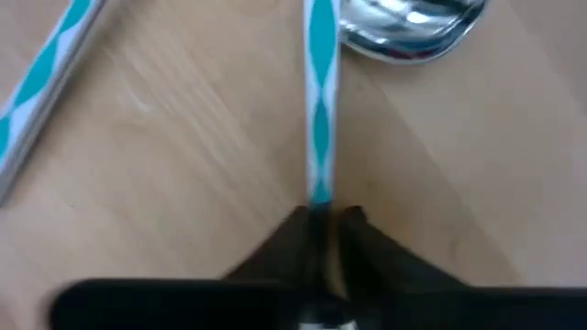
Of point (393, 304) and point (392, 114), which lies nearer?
point (393, 304)

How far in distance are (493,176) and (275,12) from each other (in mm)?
83

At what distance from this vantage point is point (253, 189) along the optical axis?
0.327 ft

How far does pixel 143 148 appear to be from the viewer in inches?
4.07

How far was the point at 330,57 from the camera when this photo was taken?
0.085m

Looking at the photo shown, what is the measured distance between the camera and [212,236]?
0.104m

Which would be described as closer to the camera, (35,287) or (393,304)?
(393,304)

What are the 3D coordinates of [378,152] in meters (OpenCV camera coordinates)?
(0.026, -0.004, 0.092)

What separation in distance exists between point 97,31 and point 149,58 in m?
0.022

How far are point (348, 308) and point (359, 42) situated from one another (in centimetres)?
8.1

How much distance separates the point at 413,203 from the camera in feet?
0.304

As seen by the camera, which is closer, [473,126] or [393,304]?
[393,304]

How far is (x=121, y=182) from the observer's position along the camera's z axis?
0.350ft

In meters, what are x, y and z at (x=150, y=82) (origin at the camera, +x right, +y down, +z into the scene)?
(-0.049, -0.028, 0.100)

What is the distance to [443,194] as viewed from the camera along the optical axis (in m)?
0.091

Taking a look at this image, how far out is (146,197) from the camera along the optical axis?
10.6 centimetres

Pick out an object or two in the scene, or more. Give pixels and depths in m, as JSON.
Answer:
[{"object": "teal-and-white handle", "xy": [319, 194], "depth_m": 0.093}, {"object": "spoon bowl", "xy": [409, 27], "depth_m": 0.081}]

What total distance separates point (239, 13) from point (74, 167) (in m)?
0.082
